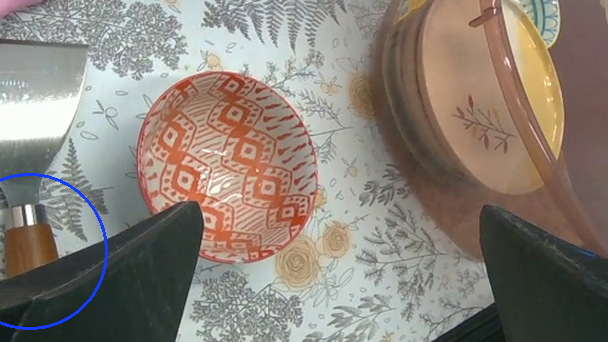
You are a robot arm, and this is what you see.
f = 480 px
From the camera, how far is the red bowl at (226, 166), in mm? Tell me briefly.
Its depth is about 331 mm.
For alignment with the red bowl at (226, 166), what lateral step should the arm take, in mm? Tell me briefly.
That's 81 mm left.
